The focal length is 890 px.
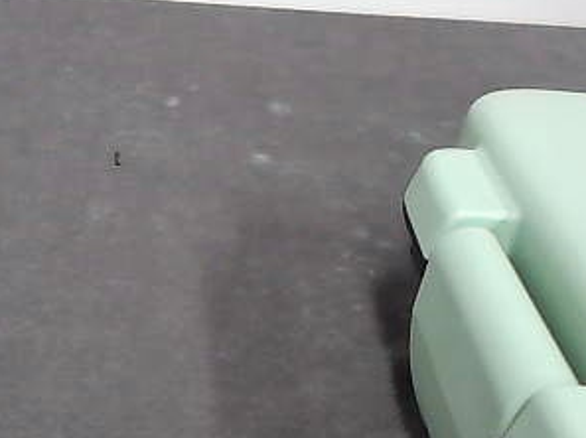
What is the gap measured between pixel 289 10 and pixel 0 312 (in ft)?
1.442

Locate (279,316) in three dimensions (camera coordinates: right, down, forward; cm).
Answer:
(-0.6, 4.0, 36.8)

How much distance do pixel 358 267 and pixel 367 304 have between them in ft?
0.091

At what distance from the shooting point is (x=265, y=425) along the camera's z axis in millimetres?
312

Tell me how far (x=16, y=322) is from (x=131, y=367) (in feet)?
0.171

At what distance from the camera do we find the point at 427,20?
73.1 cm

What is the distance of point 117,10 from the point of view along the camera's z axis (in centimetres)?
67.9

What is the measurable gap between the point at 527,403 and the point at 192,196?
0.830ft

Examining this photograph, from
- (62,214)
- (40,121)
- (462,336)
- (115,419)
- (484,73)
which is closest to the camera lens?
(462,336)

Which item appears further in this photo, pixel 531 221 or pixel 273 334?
pixel 273 334

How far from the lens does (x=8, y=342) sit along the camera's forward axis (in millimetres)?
331

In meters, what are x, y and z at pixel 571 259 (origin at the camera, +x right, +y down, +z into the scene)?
(0.078, 0.012, 0.260)

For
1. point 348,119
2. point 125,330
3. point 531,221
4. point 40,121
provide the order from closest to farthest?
1. point 531,221
2. point 125,330
3. point 40,121
4. point 348,119

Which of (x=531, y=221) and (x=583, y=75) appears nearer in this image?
(x=531, y=221)

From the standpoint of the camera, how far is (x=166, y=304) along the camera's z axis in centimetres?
36.5

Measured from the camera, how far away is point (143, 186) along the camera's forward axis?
44.9 centimetres

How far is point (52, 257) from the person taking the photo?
0.383 metres

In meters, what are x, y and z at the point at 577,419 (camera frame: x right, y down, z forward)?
(0.064, 0.045, 0.207)

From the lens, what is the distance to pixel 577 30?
746 millimetres

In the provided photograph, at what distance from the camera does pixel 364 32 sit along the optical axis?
2.268 feet

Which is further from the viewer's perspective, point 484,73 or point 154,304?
point 484,73

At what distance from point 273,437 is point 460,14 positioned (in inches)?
20.34

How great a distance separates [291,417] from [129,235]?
0.132 metres
